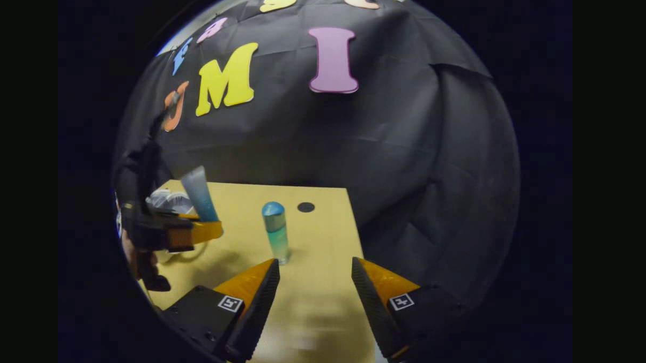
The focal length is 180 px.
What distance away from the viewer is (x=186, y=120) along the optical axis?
0.50 meters

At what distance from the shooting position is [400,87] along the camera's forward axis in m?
0.55

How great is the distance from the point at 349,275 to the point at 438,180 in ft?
2.36

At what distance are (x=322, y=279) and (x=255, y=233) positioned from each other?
21.4 centimetres

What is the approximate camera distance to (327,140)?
62.3 cm

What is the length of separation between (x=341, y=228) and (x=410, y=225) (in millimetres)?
670

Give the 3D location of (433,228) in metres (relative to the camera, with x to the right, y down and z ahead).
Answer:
(0.600, 0.282, 0.750)

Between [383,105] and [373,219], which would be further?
[373,219]

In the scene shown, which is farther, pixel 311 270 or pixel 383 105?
pixel 383 105

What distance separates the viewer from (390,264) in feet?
3.22

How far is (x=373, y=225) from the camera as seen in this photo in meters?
0.83

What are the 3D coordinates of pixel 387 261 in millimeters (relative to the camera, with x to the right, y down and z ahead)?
(446, 615, 997)

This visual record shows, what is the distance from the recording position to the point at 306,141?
0.62 metres

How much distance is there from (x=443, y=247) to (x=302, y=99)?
103.5 centimetres

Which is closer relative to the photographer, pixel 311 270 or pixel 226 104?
pixel 311 270

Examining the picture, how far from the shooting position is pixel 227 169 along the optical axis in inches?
25.90

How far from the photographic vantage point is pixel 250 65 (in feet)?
1.59

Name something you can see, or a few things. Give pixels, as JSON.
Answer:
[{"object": "tube", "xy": [200, 193]}]
